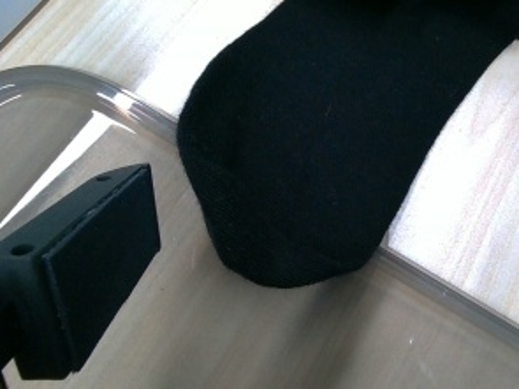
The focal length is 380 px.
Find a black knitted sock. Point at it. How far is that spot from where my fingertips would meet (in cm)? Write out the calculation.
Where the fingertips would meet: pixel (347, 203), depth ~ 11.4 cm
Black knitted sock: pixel (324, 101), depth ~ 14.5 cm
Ahead = object depth - fingertip depth = 14.5 - 11.4 = 3.1 cm
Right of the fingertips ~ -0.6 cm
Down from the fingertips ~ -3.6 cm
Total distance = sqrt(ahead**2 + right**2 + down**2) = sqrt(3.1**2 + (-0.6)**2 + (-3.6)**2) = 4.8 cm
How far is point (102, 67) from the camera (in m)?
0.132
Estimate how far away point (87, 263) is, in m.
0.065
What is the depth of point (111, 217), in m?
0.072
